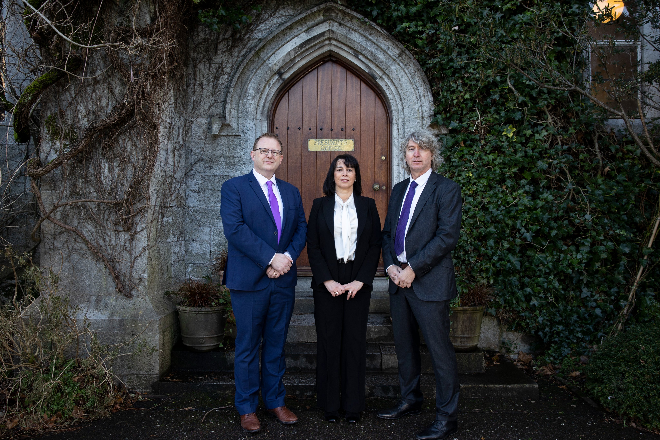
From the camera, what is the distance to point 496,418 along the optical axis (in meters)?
2.68

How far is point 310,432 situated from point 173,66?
3.28m

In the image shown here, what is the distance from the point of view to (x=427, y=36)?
3.87m

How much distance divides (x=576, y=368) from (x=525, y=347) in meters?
0.48

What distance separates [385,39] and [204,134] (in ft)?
6.85

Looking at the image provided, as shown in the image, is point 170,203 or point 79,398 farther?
point 170,203

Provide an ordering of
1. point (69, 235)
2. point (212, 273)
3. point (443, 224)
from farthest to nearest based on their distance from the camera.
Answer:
point (212, 273), point (69, 235), point (443, 224)

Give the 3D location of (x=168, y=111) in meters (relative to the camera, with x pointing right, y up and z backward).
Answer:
(-1.48, 1.00, -3.55)

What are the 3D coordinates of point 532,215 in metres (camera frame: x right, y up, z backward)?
(1.88, 0.04, -3.60)

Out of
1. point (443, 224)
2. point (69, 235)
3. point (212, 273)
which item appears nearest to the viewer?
point (443, 224)

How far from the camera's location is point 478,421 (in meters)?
2.64

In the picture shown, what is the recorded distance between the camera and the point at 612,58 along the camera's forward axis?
4.38m

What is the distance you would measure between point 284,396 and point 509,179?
276 cm

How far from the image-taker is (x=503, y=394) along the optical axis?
9.79 feet

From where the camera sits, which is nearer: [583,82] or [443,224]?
[443,224]

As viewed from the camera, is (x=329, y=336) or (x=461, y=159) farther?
(x=461, y=159)

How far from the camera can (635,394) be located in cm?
260

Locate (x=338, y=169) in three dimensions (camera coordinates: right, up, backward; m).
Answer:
(0.06, 0.33, -2.52)

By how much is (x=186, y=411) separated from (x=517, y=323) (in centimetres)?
301

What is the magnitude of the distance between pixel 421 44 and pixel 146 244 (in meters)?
3.18

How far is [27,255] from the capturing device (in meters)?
3.25

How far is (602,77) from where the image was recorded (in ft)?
12.6

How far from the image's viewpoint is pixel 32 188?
3.12 metres
